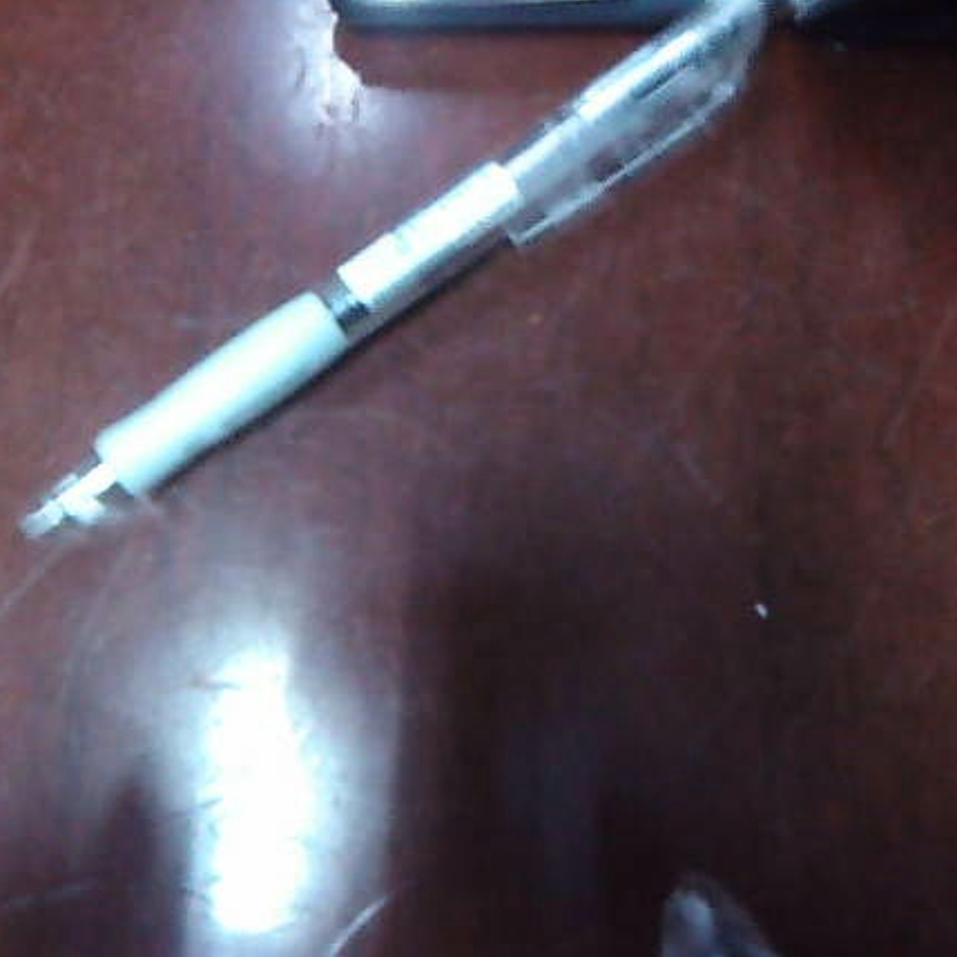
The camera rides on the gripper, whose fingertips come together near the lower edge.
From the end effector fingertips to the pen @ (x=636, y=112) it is 5.1 inches.
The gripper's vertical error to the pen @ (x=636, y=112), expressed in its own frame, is 2.3 inches up.
